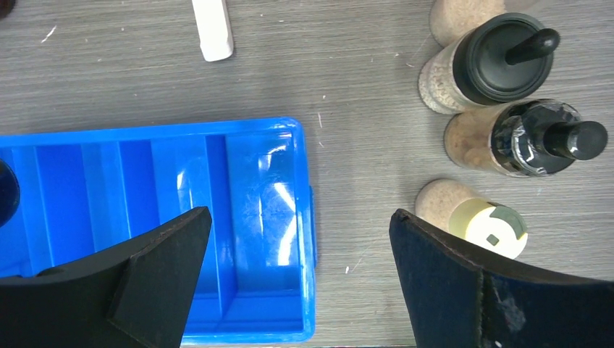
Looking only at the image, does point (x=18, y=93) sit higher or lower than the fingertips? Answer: higher
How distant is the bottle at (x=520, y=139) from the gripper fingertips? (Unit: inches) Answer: 7.2
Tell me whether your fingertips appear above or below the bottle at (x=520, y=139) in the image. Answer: below
